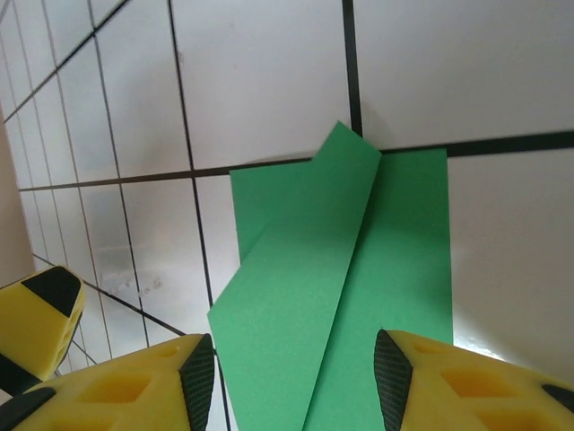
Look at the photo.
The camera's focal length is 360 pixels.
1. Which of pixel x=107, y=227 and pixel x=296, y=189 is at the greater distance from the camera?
Pixel x=107, y=227.
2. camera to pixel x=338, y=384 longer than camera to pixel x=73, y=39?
No.
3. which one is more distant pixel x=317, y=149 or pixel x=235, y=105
Pixel x=235, y=105.
